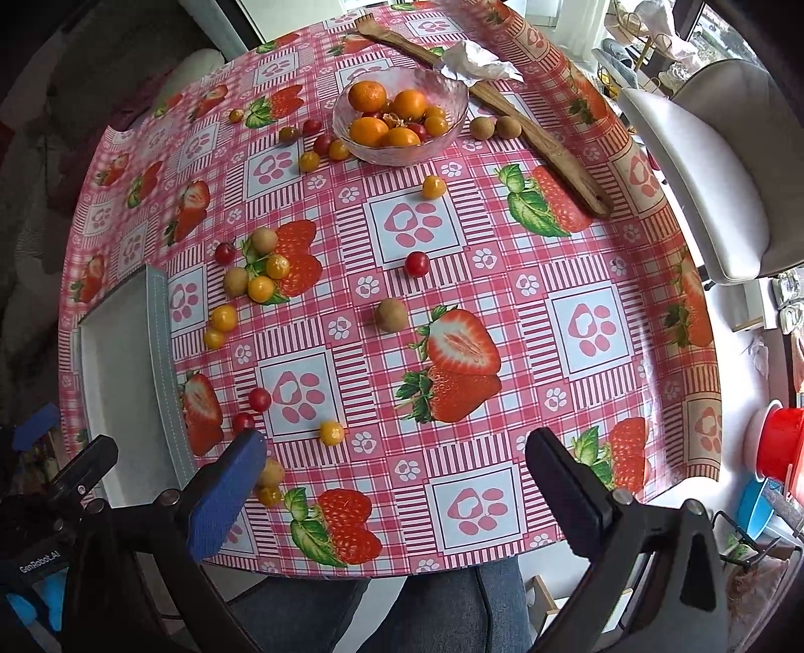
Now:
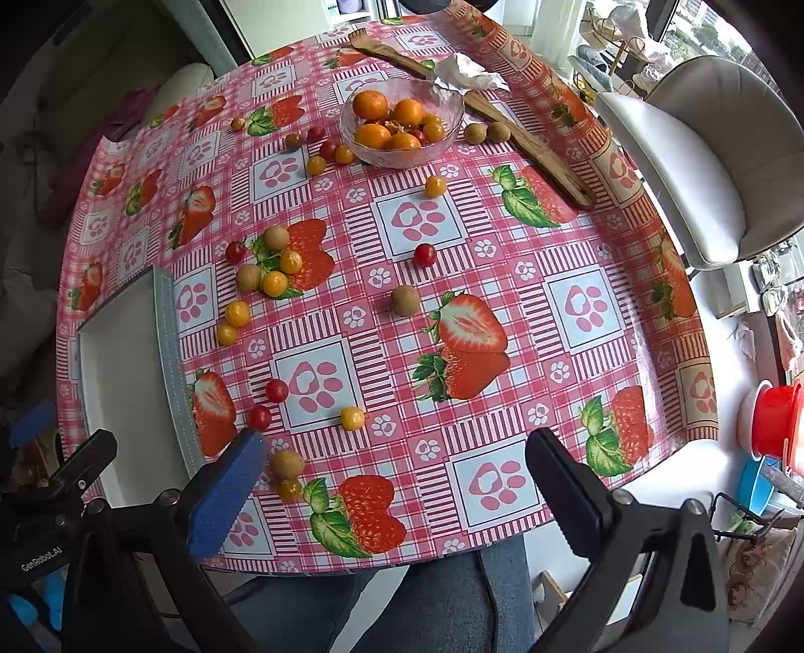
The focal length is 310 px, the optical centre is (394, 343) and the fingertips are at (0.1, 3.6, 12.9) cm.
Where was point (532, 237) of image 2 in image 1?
[538, 248]
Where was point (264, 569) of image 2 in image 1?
[247, 567]
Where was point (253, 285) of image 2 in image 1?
[239, 289]
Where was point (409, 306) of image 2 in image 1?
[396, 320]
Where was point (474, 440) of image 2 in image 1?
[456, 465]
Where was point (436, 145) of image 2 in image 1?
[436, 142]
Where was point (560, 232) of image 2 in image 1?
[569, 243]
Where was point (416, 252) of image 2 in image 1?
[408, 261]
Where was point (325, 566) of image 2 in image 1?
[303, 571]
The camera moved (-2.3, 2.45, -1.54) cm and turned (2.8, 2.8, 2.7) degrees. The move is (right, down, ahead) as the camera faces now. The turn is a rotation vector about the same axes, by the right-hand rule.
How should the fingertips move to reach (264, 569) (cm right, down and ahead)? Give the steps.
Match in image 1: (247, 567)
Lens distortion: too large to triangulate
Depth by eye ≈ 22.8 cm
Right of the camera ≈ -13.0 cm
Down from the camera ≈ 22.6 cm
Offset = (right, down, depth) - fingertips = (-13.0, 22.6, 22.8) - (0.1, 3.6, 12.9) = (-13.1, 19.0, 9.9) cm
Would closing now pinch that exact spot? no
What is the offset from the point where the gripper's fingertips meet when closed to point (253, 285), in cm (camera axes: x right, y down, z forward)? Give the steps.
Match in image 1: (239, 289)
Lens distortion: too large to triangulate
Depth by eye ≈ 26.0 cm
Right of the camera ≈ -13.0 cm
Down from the camera ≈ -5.3 cm
Offset = (right, down, depth) - fingertips = (-13.0, -5.3, 26.0) - (0.1, 3.6, 12.9) = (-13.1, -8.9, 13.1) cm
Would closing now pinch that exact spot? no
